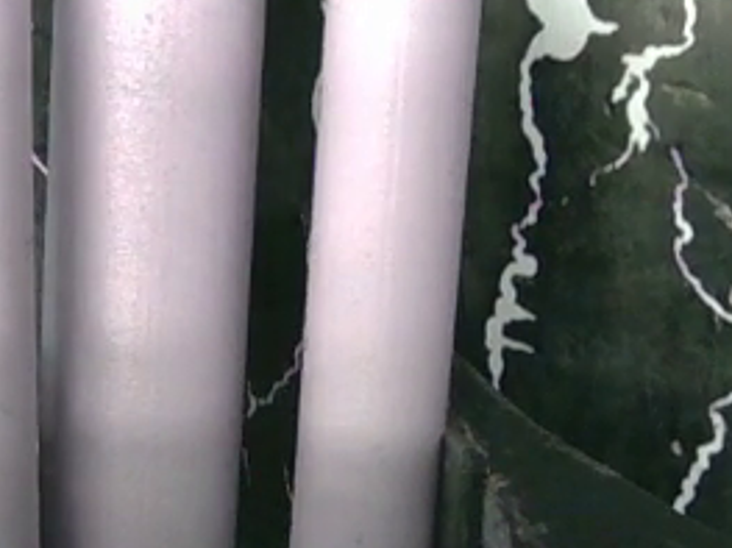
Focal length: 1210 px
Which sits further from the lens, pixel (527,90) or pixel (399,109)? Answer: pixel (527,90)
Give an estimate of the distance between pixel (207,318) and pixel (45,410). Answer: 1.6 centimeters
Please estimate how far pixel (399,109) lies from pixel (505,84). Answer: 4.5 centimeters
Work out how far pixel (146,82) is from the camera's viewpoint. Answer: 9.2 centimeters
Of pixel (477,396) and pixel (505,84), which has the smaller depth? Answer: pixel (477,396)
